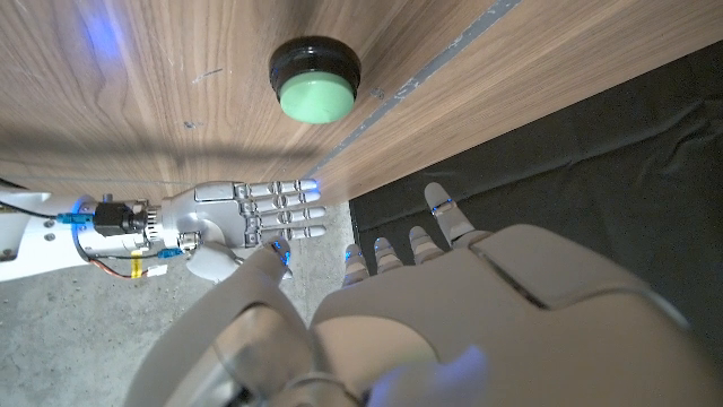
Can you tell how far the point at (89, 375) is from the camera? 58.1 cm
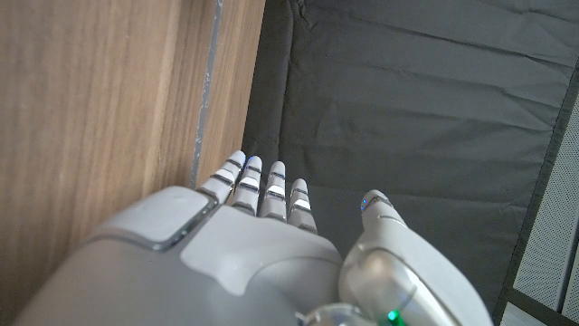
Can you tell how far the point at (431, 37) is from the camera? 49.8 cm
